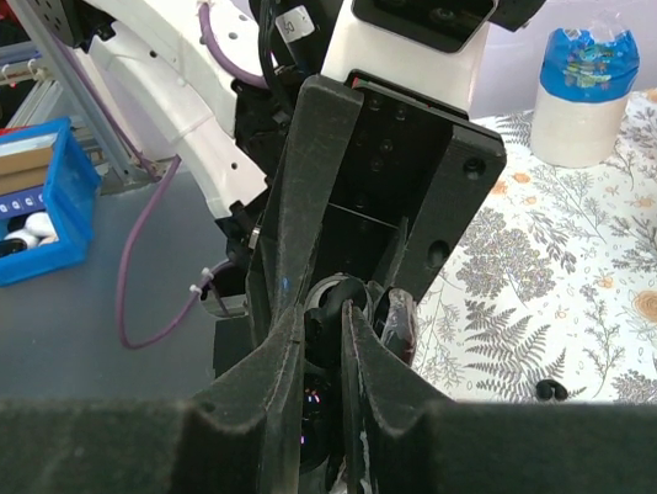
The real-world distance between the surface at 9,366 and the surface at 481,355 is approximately 55.6 centimetres.
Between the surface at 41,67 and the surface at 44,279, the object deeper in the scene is the surface at 41,67.
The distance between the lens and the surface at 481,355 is 48.8 centimetres.
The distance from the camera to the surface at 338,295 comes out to 15.8 centimetres.
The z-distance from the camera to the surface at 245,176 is 47.2 centimetres.
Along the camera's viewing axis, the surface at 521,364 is 47.5 centimetres out.
